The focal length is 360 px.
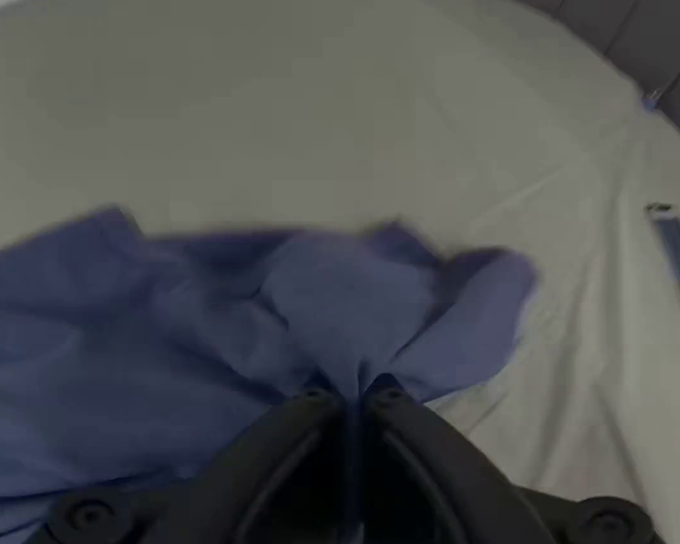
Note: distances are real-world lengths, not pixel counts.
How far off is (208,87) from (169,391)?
26.3 cm

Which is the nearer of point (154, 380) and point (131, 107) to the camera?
point (154, 380)

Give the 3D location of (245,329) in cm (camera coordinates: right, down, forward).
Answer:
(-4.6, 2.9, 17.3)

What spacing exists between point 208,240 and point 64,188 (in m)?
0.13

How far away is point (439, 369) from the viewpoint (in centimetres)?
18.0

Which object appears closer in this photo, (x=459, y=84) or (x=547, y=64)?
(x=459, y=84)

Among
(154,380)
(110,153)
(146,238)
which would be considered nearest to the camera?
(154,380)

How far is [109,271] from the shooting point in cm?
18.1

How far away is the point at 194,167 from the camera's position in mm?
240

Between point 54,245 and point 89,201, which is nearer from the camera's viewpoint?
point 54,245

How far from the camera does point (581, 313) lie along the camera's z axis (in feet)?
0.77

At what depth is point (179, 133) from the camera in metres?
0.26

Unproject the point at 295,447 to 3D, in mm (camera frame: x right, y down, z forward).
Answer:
(-10, 40, 76)

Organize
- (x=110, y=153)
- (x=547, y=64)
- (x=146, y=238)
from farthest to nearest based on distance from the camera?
(x=547, y=64) > (x=110, y=153) > (x=146, y=238)

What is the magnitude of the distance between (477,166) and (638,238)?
196mm

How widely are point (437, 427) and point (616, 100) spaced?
61.0 cm

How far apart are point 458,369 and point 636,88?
2.084ft

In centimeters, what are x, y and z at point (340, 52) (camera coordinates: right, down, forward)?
(-0.1, -24.5, 35.6)

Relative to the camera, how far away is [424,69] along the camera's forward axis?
0.36 metres

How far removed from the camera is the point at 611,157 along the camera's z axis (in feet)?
1.12

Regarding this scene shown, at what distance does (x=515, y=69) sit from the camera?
40.8cm

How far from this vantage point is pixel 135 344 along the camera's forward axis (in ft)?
0.55

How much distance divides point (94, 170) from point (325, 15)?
0.38m
